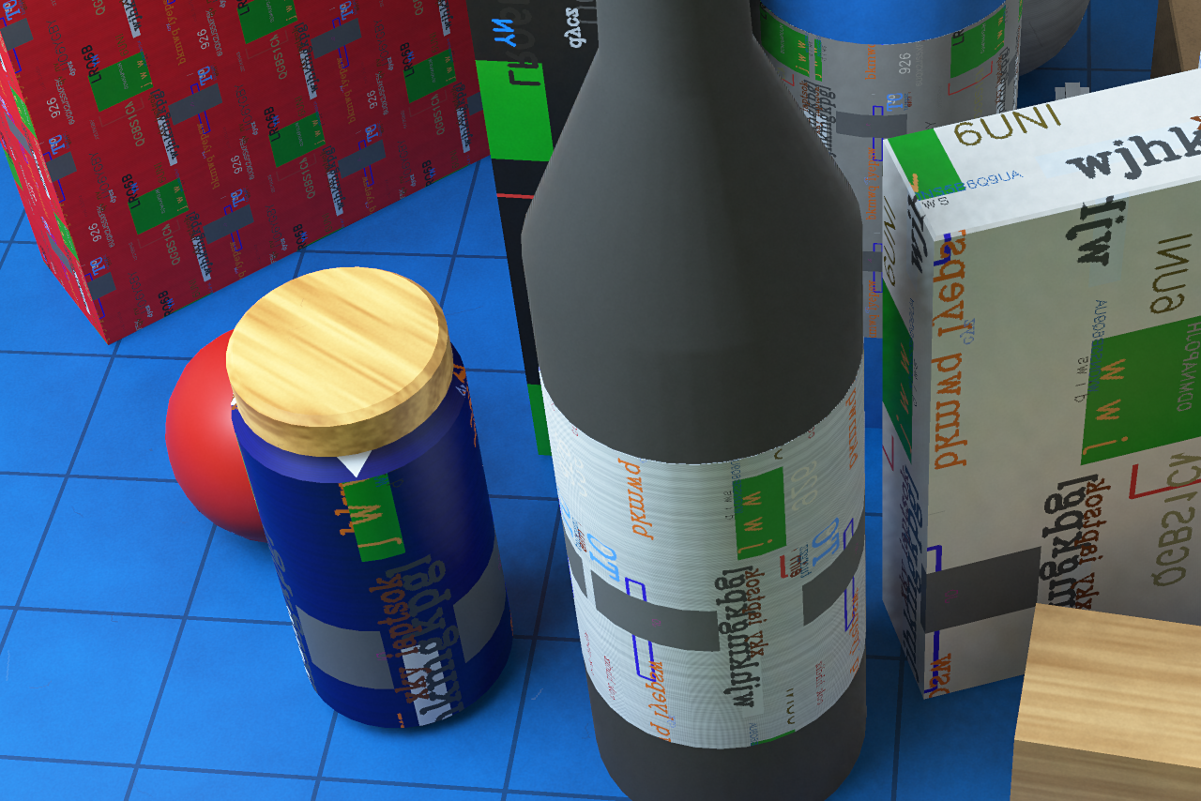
What is the distance between the camera and the jar at <372, 493>? Measure in mm. Digits only.
583
What's the distance to the spot at <749, 468> from the camera position? Measure in mm. Digits only.
522
Compute the norm of the vector from the jar at <372, 493> to the spot at <697, 320>. Measure in mm. Digits only.
127
The spot at <672, 757> is how far from the camera? Measure in mm. Digits only.
607
Which is closer: the spot at <1192, 672>, the spot at <451, 20>?
spot at <1192, 672>
What depth does the camera see the spot at <360, 672> at? Measure in mm. Digits only.
638
